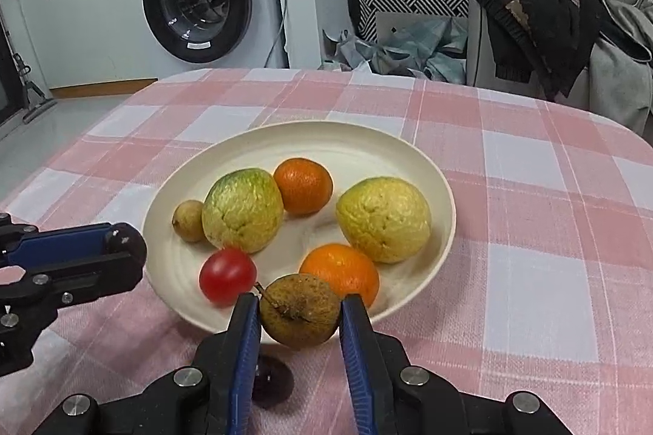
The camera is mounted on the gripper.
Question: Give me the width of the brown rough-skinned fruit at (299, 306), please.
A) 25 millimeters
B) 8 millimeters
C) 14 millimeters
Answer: A

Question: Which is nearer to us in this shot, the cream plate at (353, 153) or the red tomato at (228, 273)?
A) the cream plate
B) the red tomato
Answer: B

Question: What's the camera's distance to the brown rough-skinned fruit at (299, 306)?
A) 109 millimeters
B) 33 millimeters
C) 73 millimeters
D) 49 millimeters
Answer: A

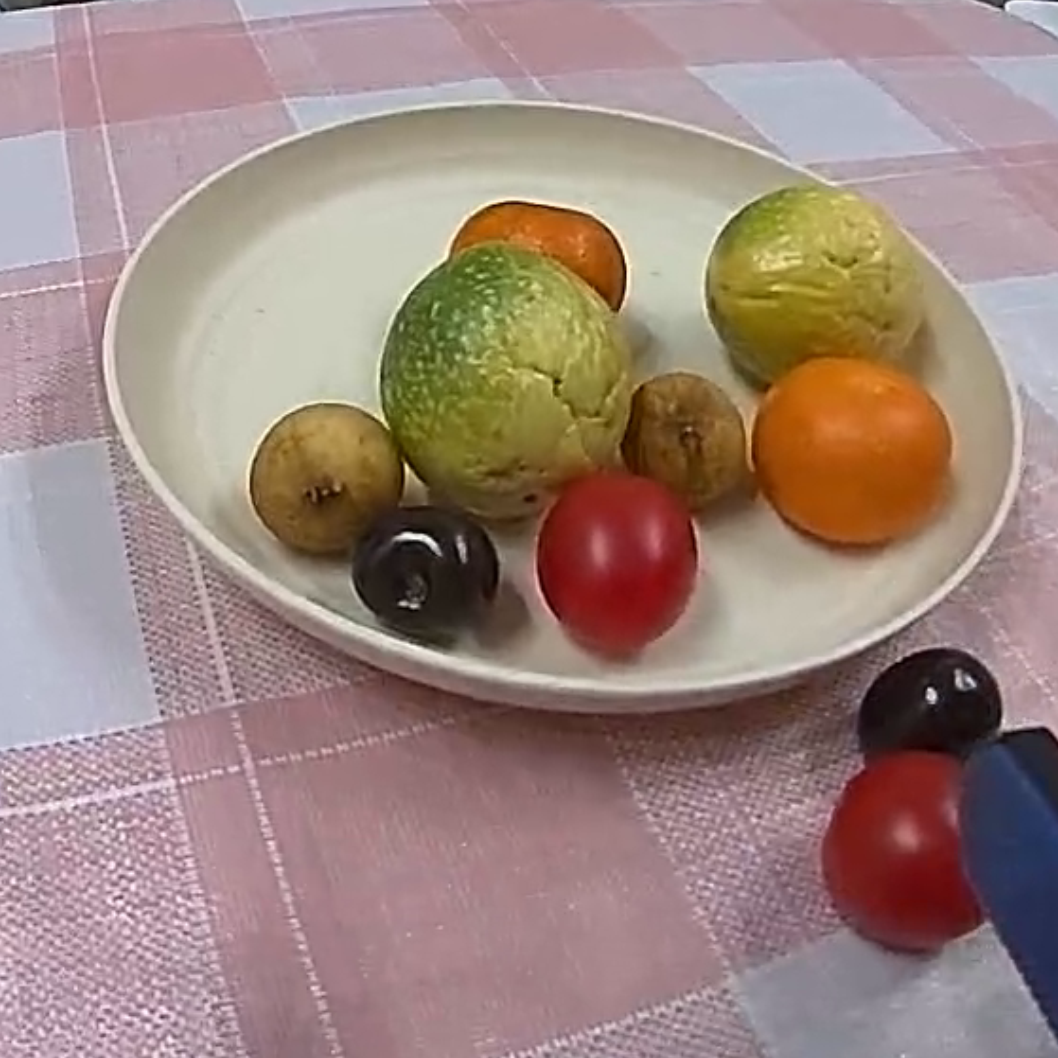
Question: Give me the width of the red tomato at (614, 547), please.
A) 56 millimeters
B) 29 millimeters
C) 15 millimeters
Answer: B

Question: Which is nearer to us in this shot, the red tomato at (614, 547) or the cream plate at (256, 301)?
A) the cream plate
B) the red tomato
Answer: B

